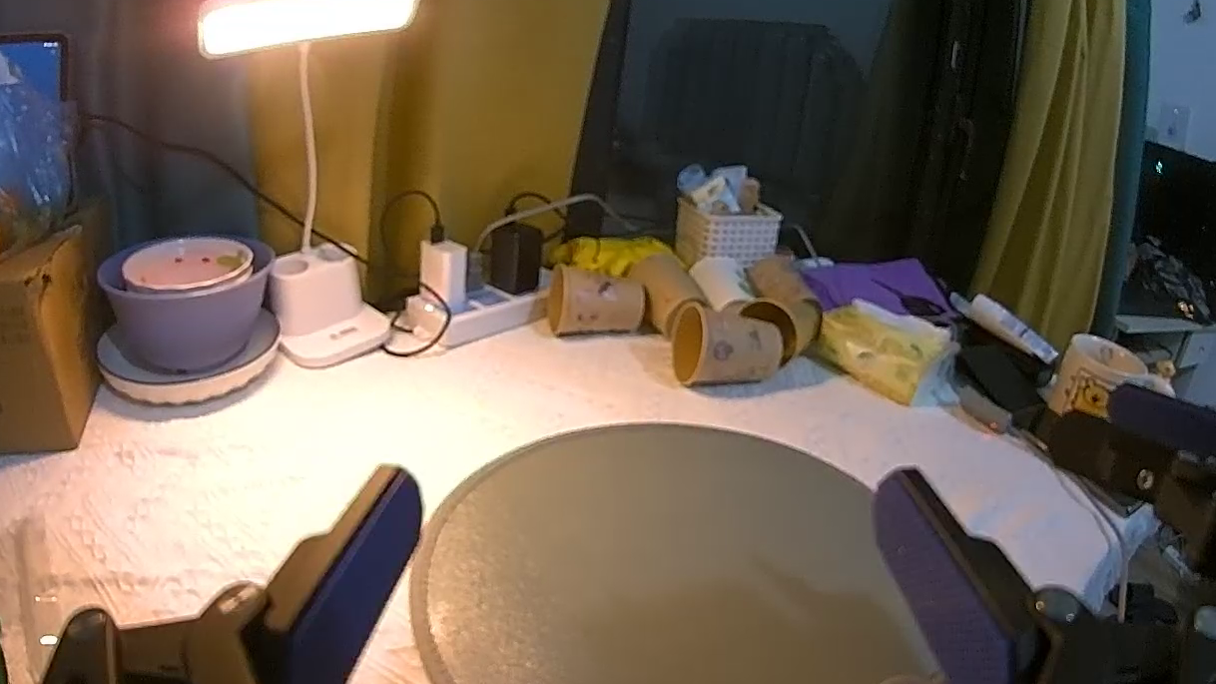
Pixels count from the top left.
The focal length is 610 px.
approx. length of the brown paper cup seen at (716, 343) ... 98 mm.
the brown paper cup seen at (716, 343) physical width ... 62 mm.
the white basket seen at (744, 240) to the desk lamp seen at (327, 326) dist ... 450 mm.
